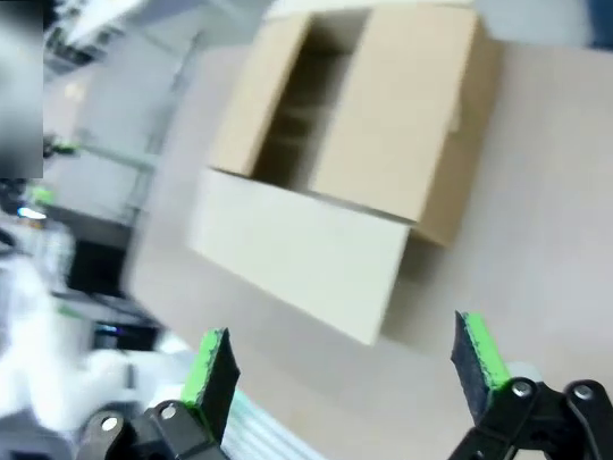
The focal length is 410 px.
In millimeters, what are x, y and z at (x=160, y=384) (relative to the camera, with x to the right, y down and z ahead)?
(-316, 329, 811)

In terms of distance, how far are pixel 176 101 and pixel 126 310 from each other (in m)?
1.469

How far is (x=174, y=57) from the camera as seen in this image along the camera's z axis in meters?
2.841

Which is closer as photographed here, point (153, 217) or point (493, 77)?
point (493, 77)

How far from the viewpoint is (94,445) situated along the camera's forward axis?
0.272ft

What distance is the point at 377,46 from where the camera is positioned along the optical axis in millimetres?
430

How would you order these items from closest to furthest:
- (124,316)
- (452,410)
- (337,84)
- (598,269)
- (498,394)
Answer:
1. (498,394)
2. (598,269)
3. (452,410)
4. (337,84)
5. (124,316)

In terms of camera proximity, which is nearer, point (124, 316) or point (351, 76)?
point (351, 76)

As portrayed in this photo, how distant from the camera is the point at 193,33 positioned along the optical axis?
280.7cm

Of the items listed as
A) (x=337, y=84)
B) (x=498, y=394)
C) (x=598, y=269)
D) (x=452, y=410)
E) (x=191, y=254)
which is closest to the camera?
(x=498, y=394)

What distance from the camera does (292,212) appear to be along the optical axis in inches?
18.81

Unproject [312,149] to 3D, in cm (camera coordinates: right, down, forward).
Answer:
(0.9, -12.2, 61.9)

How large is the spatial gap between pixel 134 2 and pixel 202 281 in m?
1.433

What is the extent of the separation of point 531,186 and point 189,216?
0.618 m

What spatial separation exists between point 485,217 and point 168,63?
3106 mm

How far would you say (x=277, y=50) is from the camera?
1.796ft

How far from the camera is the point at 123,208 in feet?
9.407

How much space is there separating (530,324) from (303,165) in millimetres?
394

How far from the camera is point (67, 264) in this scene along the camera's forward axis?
5.302ft

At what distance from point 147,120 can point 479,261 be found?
3013mm

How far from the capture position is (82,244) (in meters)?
1.650

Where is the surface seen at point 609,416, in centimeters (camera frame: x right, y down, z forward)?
(7.4, 4.6, 7.4)

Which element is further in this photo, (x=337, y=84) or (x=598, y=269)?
(x=337, y=84)
